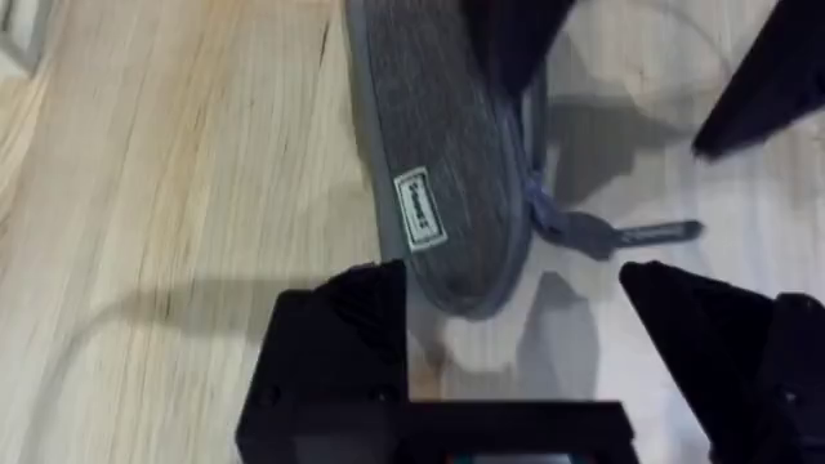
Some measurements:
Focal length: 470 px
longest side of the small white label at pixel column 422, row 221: 4 cm
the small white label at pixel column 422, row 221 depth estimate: 22 cm
